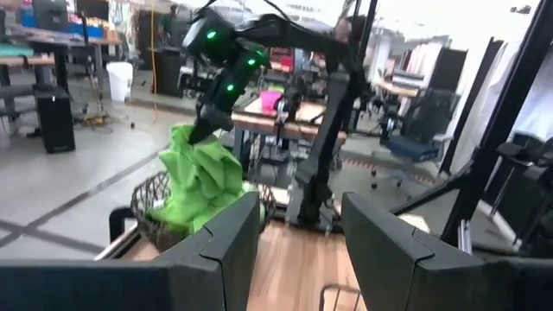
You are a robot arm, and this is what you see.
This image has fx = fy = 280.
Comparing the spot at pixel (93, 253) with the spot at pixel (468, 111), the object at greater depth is the spot at pixel (468, 111).
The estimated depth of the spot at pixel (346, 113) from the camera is 0.66m.
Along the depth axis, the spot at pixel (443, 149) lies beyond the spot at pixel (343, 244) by 2.34m.
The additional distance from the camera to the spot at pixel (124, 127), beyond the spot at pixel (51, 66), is 0.71m.
